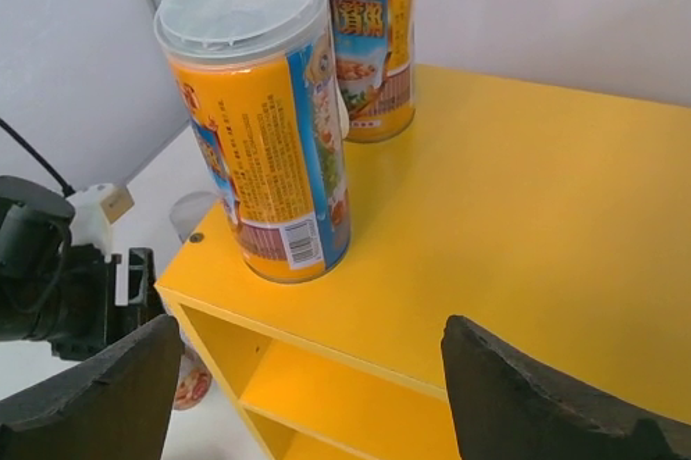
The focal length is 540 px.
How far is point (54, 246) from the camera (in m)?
0.384
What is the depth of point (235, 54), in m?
0.187
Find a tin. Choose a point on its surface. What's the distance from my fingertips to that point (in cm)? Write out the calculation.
Where the fingertips would meet: at (310, 325), depth ≈ 14.9 cm
Tin: at (239, 27), depth ≈ 18.9 cm
Ahead = object depth - fingertip depth = 18.9 - 14.9 = 4.0 cm
Right of the fingertips ≈ -2.5 cm
Down from the fingertips ≈ -10.0 cm
Total distance = √(ahead² + right² + down²) = √(4.0² + (-2.5)² + (-10.0)²) = 11.1 cm
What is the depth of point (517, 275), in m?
0.282
